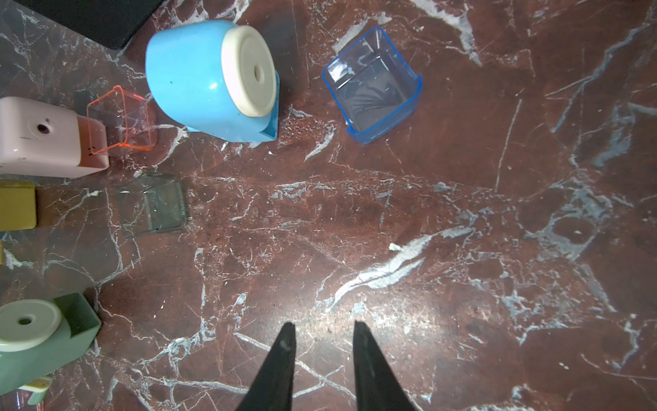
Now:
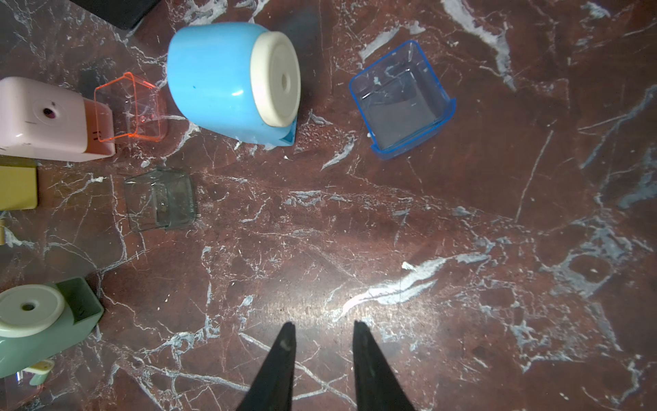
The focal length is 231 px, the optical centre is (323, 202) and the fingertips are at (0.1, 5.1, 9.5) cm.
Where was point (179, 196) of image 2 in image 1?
[171, 201]
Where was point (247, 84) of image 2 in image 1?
[220, 76]
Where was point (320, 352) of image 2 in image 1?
[315, 345]
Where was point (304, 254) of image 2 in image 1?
[293, 246]
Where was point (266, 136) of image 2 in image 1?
[245, 129]
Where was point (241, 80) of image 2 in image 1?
[214, 73]
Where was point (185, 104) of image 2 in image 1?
[166, 103]
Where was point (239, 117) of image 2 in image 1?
[216, 109]
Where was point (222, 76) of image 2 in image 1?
[197, 72]
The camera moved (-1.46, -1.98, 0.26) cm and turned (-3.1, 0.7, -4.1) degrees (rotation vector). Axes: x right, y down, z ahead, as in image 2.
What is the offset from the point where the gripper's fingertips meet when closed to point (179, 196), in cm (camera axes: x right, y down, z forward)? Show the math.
Match in image 1: (171, 201)
Lens distortion: small
With the camera's turn undone = (171, 201) rotated by (3.1, -0.7, 4.1) degrees = (167, 177)
Disparity in y = 177 - 196 = -19 px
Pixels from centre = 177 - 202 = -25 px
Depth = (focal length * move down - pixels from centre * move ahead) / disparity = (231 * (-1.98) - (-25) * 0.26) / (-19) = (-457.38 - (-6.5)) / (-19) = -450.88 / (-19) = 23.7 cm
Right of the camera = (x - centre x) * depth / focal length = (179 - 323) * 23.7 / 231 = -14.8 cm
Down from the camera = (y - centre y) * depth / focal length = (196 - 202) * 23.7 / 231 = -0.6 cm
Offset = (right, down, depth) - fingertips = (-14.8, -0.6, 23.7) - (0.1, 5.1, 9.5) = (-14.9, -5.7, 14.2) cm
Would closing now pinch that exact spot? no
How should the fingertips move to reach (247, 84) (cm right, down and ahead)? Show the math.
Match in image 1: (220, 76)
Lens distortion: small
With the camera's turn undone = (220, 76) rotated by (3.1, -0.7, 4.1) degrees = (223, 51)
Disparity in y = 51 - 84 = -33 px
Pixels from centre = 51 - 202 = -151 px
Depth = (focal length * move down - pixels from centre * move ahead) / disparity = (231 * (-1.98) - (-151) * 0.26) / (-33) = (-457.38 - (-39.26)) / (-33) = -418.12 / (-33) = 12.7 cm
Right of the camera: about -4.1 cm
Down from the camera: about -6.0 cm
Offset = (right, down, depth) - fingertips = (-4.1, -6.0, 12.7) - (0.1, 5.1, 9.5) = (-4.2, -11.1, 3.2) cm
Would closing now pinch that exact spot? no
